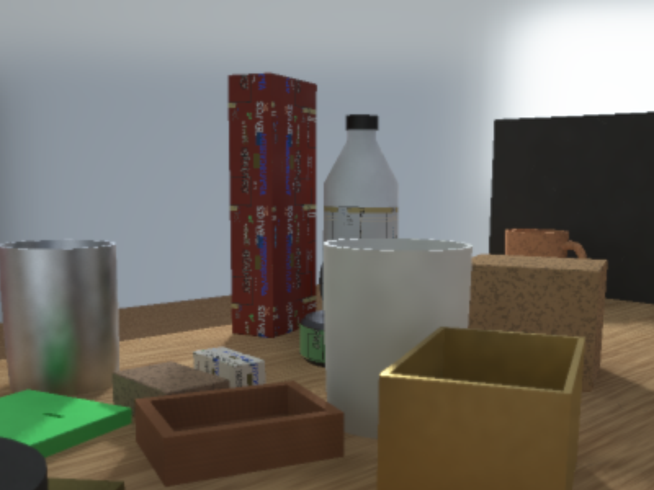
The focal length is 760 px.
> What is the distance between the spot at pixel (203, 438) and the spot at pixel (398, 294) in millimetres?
128
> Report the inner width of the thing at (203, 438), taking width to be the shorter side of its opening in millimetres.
57
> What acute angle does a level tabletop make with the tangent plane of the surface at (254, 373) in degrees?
90
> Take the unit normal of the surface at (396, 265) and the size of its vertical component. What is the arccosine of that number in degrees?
90
